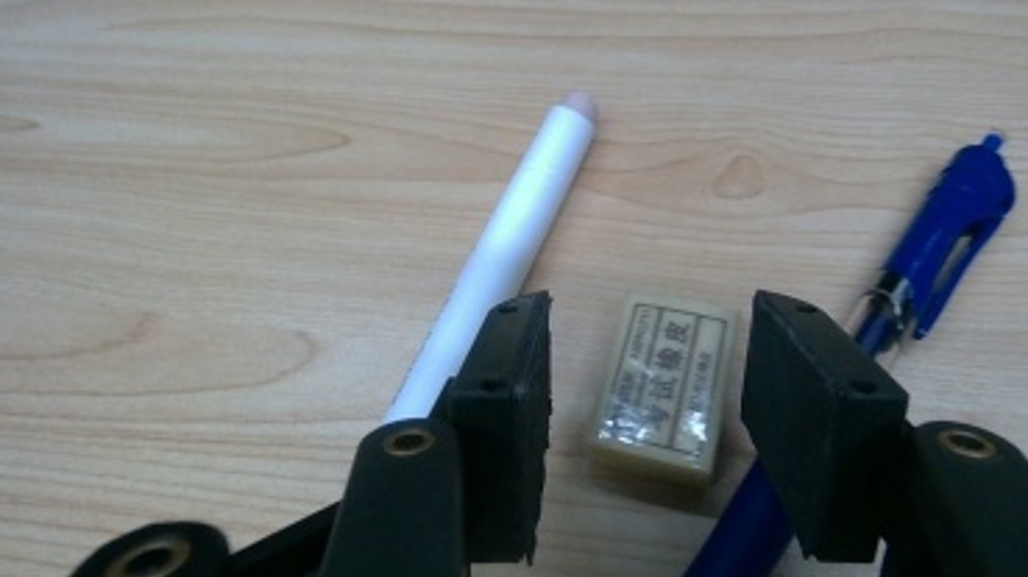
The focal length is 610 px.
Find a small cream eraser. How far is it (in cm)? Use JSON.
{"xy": [667, 388], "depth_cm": 10.7}
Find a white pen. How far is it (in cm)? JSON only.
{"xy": [502, 263], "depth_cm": 12.7}
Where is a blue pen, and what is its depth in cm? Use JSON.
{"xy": [934, 246], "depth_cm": 12.1}
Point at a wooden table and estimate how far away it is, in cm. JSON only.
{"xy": [210, 151], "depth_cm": 16.7}
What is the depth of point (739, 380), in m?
0.113
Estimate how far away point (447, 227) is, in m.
0.146
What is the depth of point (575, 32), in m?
0.182
